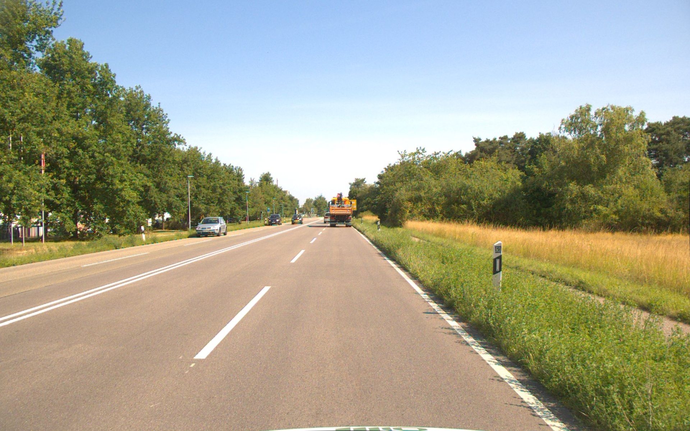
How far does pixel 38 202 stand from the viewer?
28.7 metres

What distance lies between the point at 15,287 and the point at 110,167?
3061 cm

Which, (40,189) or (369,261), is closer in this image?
(369,261)

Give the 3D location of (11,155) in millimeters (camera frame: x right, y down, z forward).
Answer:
(-17513, -2783, 29951)

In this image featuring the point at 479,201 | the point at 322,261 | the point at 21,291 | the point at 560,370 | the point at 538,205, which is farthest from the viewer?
the point at 479,201

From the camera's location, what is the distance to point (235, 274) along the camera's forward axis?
47.4 feet

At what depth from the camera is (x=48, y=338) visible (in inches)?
277

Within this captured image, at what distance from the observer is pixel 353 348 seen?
21.9 feet

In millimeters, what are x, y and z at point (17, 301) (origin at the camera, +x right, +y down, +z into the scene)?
(-5940, 1521, 10354)

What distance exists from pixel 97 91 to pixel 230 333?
41533 mm

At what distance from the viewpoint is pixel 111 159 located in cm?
4158

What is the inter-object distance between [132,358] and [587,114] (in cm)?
5233

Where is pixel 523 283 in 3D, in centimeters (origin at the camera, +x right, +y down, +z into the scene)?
(264, 105, 888)

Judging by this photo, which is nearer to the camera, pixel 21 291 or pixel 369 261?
pixel 21 291

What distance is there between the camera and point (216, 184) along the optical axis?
7736 centimetres

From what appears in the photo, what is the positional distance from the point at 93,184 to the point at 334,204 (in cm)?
2846

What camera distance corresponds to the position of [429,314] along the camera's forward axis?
8936 millimetres

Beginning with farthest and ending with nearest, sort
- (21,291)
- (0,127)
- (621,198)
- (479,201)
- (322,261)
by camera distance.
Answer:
(479,201), (621,198), (0,127), (322,261), (21,291)

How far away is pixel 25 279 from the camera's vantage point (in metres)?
14.6

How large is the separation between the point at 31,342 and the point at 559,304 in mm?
6669

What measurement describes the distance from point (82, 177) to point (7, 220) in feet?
33.0

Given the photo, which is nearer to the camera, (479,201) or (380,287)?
(380,287)

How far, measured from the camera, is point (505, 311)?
7060 mm
